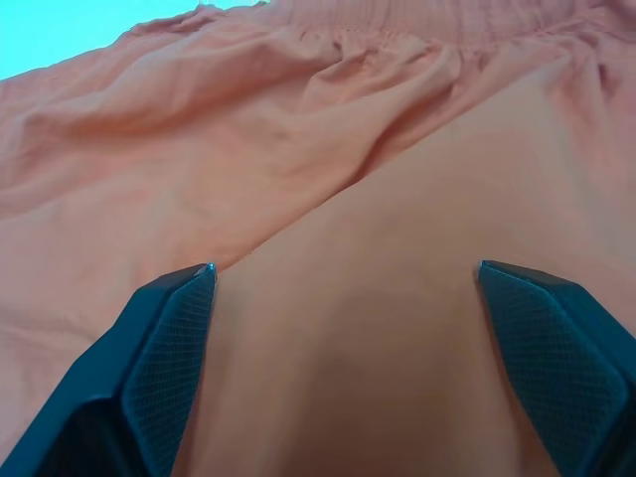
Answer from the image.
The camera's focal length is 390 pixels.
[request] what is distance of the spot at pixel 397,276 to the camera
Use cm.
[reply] Close to 10.2 centimeters.
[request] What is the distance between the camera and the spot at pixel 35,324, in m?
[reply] 0.117 meters or so.
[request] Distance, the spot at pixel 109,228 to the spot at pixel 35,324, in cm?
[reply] My estimate is 3.8 centimeters.
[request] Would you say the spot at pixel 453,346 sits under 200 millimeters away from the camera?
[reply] Yes.
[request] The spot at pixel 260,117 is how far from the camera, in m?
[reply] Depth: 0.164 meters.
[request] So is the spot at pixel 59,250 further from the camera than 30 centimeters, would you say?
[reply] No.
